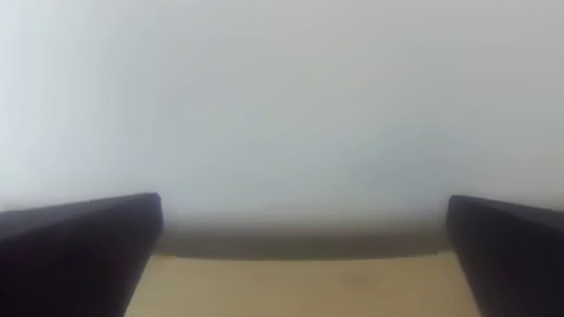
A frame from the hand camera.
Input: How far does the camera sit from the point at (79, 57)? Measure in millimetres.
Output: about 747mm
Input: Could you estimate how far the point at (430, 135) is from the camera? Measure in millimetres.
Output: about 732mm
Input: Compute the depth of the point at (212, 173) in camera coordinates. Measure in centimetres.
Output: about 84.0cm
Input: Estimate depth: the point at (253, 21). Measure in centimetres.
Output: about 66.7cm
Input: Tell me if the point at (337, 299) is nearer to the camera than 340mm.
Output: no
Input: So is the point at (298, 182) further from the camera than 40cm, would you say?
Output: yes
